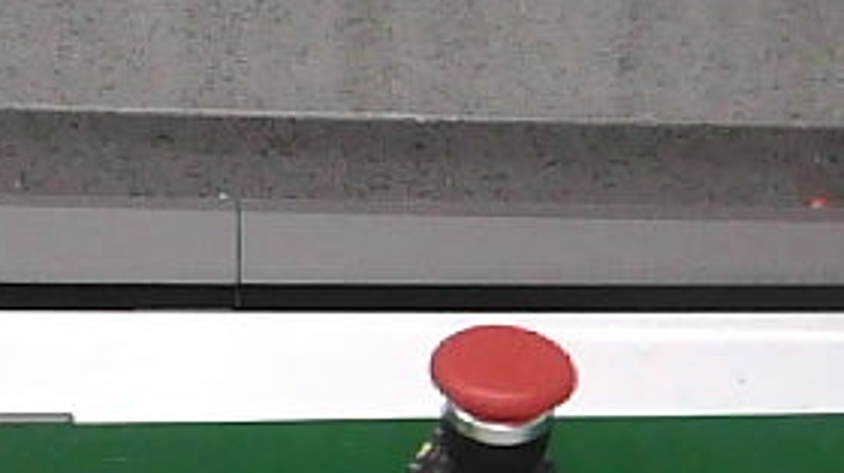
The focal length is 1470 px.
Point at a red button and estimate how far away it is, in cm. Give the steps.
Position in the image: (501, 375)
Edge pixels: (432, 375), (574, 375)
Apparent size = 574 - 432 = 142 px
Real size ≈ 3.7 cm
Depth = focal length · real size / apparent size = 1470 · 3.7 / 142 = 38.3 cm
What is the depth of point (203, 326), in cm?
64.2
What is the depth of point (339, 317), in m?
0.653
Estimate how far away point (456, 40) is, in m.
0.661
